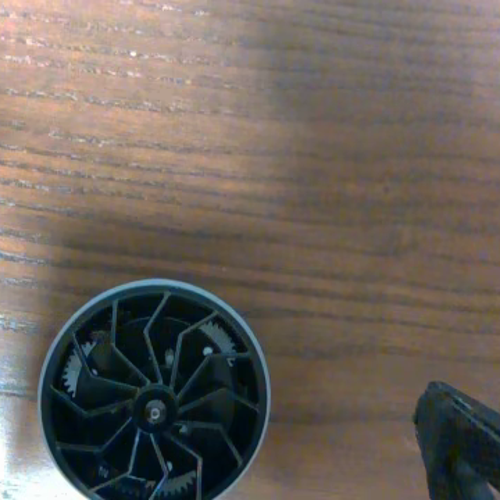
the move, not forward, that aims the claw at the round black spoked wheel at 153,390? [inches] Left: 0.4 inches / up: 0.1 inches.
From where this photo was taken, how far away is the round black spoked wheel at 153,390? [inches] 3.8 inches.
